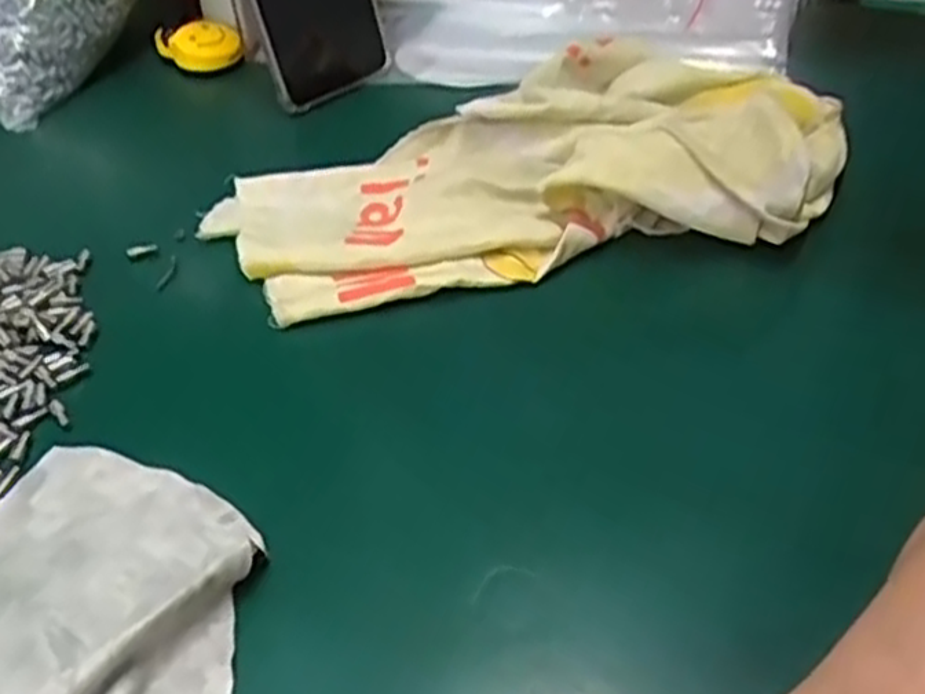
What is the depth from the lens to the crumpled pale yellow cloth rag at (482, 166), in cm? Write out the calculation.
Opposite edges: (197, 226), (843, 115)
True size across the view ~ 31.5 cm
Apparent size = sqrt((843 - 197)**2 + (226 - 115)**2) = 655 px
Focal length ~ 930 px
Distance = focal length * true size / apparent size = 930 * 31.5 / 655 = 44.7 cm
